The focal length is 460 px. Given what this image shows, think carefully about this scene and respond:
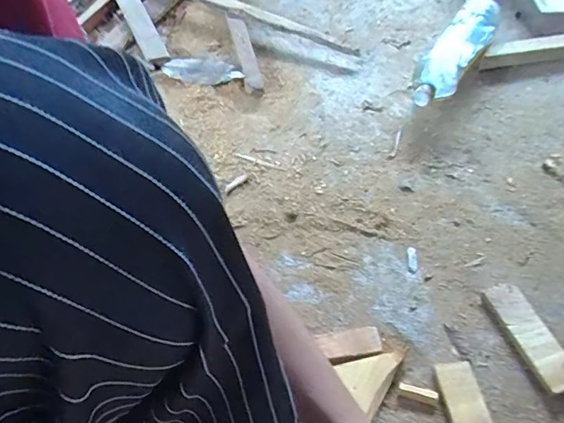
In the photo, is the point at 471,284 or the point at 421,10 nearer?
the point at 471,284

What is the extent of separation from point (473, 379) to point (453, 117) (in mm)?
474

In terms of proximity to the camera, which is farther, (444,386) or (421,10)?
(421,10)

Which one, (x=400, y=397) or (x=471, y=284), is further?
(x=471, y=284)

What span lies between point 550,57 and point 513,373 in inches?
26.34

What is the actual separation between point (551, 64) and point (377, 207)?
0.515 meters

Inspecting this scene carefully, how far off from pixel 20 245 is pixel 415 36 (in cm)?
99.9

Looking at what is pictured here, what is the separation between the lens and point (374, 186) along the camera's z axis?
2.387 ft

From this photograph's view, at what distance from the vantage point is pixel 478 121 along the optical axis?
0.821 m

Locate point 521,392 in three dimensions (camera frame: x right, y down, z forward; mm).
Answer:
(269, 203, 508)

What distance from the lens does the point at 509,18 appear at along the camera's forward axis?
1029mm

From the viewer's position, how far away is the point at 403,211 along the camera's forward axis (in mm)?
688

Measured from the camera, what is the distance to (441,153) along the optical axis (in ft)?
2.499

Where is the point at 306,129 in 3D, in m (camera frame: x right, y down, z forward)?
(0.043, -0.142, 0.832)

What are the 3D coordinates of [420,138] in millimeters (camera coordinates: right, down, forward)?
(232, -120, 791)

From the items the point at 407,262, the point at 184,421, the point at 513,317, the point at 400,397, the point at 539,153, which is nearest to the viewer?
the point at 184,421

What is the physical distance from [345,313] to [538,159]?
1.408ft

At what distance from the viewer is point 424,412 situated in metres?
0.499

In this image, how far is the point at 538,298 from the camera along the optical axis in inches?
23.15

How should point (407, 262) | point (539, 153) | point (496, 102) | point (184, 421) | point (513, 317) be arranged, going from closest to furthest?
point (184, 421) < point (513, 317) < point (407, 262) < point (539, 153) < point (496, 102)

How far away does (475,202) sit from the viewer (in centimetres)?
69.5

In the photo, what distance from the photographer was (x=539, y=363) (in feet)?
1.705

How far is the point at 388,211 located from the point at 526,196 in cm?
21.2
